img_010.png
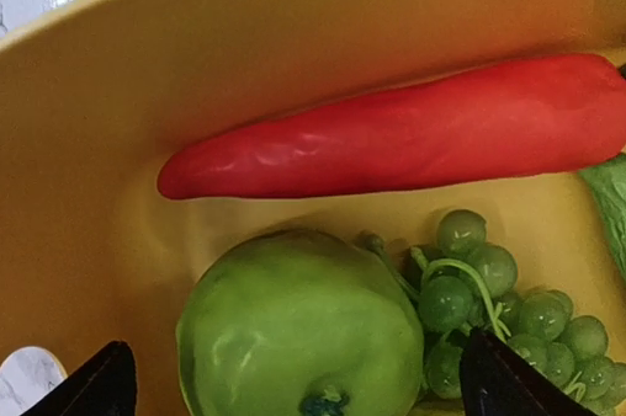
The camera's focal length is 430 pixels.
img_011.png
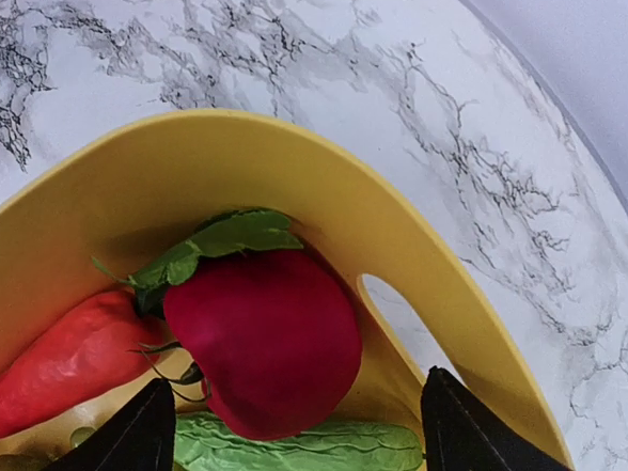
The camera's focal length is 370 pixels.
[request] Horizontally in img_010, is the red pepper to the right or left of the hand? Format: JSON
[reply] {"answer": "right"}
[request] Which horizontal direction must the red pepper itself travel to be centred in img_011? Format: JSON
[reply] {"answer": "right"}
